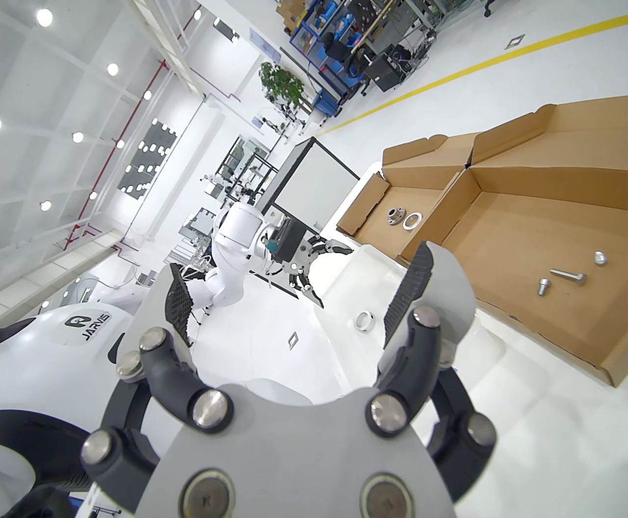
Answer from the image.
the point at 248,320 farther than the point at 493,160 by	2.95 meters
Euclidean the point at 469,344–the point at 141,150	6.72 meters
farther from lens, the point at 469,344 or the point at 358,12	the point at 358,12
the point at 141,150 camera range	5.22 meters
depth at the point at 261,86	5.13 meters
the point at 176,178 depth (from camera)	5.50 meters
